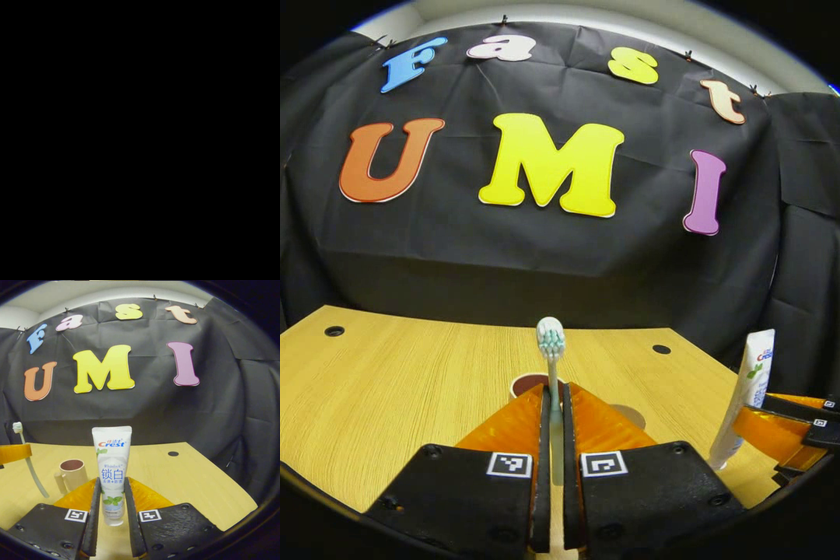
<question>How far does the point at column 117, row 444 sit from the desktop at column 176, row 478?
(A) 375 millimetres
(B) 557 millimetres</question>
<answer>A</answer>
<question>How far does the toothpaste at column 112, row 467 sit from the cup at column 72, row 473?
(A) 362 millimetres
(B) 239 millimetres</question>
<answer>B</answer>
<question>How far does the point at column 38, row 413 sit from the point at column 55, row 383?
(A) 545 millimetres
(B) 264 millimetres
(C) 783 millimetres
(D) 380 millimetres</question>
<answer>B</answer>
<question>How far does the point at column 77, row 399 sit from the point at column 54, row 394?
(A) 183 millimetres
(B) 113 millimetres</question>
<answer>A</answer>
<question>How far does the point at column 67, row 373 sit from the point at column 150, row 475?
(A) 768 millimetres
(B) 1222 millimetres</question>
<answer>A</answer>
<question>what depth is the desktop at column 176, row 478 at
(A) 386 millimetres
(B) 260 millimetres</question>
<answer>A</answer>
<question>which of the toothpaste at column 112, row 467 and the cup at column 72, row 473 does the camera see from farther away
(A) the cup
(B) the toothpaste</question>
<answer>A</answer>
